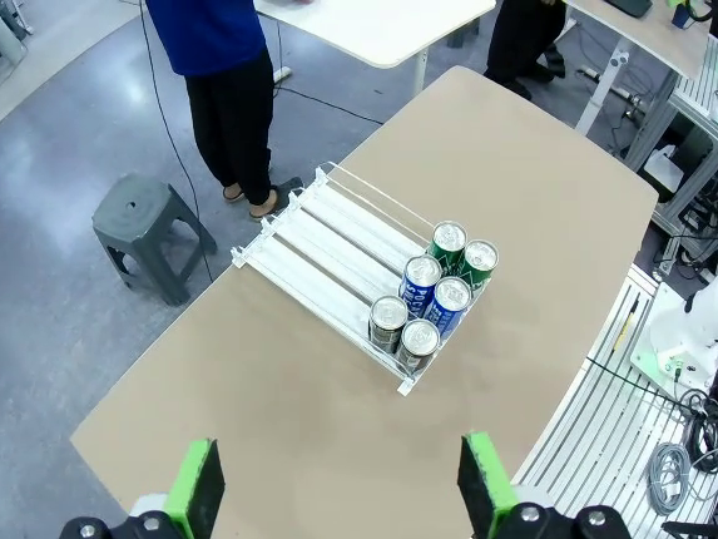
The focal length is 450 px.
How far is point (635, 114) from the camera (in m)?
2.14
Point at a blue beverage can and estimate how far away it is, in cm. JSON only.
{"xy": [424, 272], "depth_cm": 61.7}
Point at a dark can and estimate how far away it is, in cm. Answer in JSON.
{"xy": [387, 312], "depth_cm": 61.4}
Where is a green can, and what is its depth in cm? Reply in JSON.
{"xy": [449, 237], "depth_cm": 63.9}
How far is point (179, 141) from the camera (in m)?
2.09
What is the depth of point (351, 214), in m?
0.82
